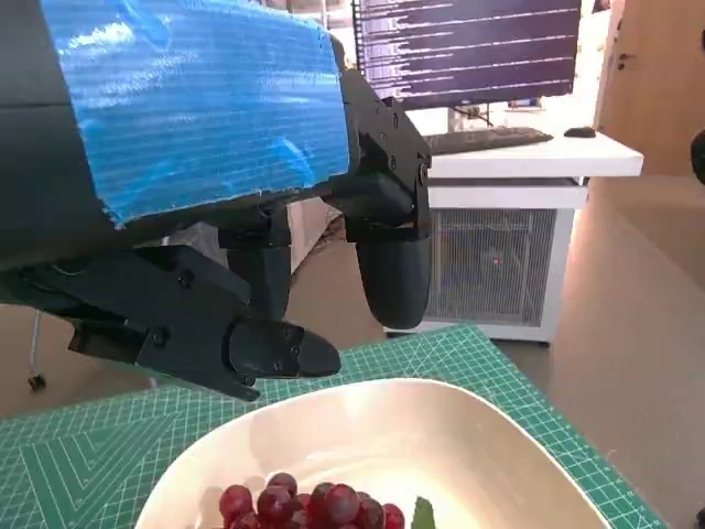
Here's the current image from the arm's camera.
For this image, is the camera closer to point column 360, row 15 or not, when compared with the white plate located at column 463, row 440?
no
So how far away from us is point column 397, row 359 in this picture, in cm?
Roughly 44 centimetres.
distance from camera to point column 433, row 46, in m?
1.25 metres.
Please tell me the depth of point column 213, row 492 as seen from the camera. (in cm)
Somewhere near 26 centimetres.
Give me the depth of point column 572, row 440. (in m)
Point column 572, row 440 sits about 0.33 metres away.
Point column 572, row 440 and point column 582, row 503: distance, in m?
Around 0.10 metres.
